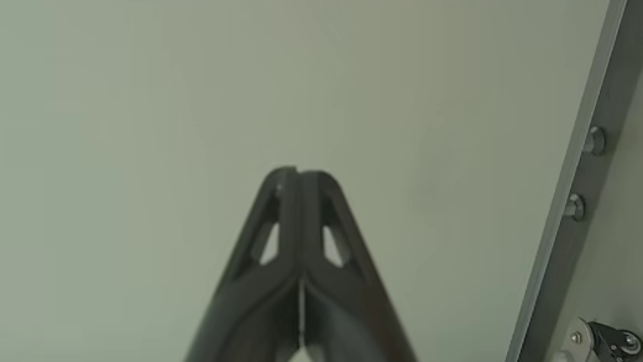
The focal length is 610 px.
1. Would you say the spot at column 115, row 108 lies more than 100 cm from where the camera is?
No
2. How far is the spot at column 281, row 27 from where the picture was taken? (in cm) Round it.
63 cm
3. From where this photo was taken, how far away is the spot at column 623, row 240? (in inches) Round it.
31 in
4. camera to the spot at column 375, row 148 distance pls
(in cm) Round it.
73 cm
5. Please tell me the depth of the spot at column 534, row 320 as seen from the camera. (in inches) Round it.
39 in
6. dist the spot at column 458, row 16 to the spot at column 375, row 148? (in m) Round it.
0.18 m
